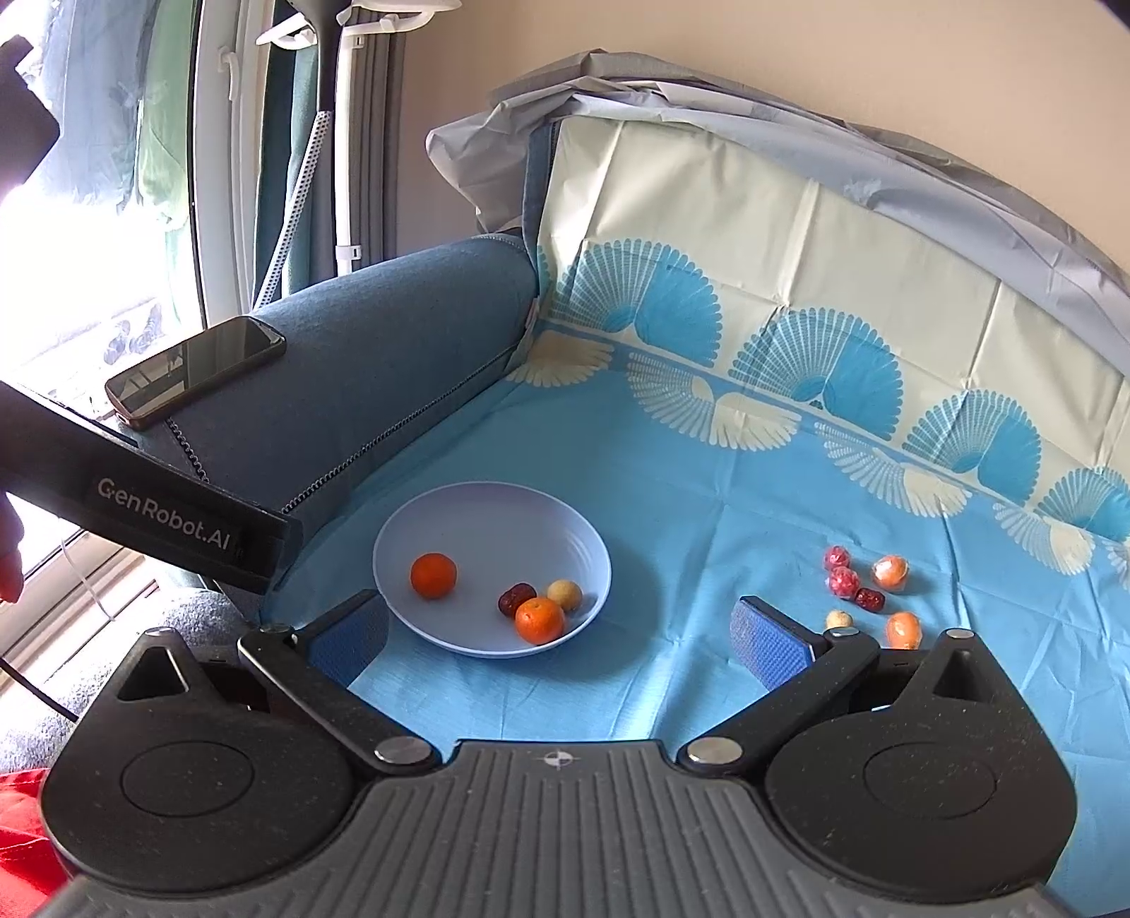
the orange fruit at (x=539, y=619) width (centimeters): 3.8
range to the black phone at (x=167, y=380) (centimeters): 33.1
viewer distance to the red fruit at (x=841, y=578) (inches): 18.3
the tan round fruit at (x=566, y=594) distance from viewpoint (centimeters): 42.0
